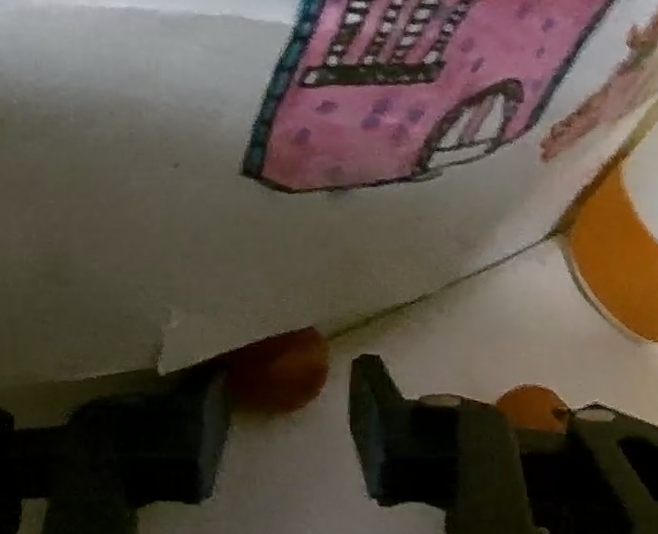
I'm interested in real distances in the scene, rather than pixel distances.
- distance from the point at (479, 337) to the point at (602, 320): 3.0 inches
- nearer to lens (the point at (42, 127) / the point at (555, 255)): the point at (42, 127)
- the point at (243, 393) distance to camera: 6.3 inches
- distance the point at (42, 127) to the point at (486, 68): 3.0 inches
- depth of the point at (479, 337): 9.4 inches
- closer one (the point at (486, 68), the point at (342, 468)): the point at (486, 68)
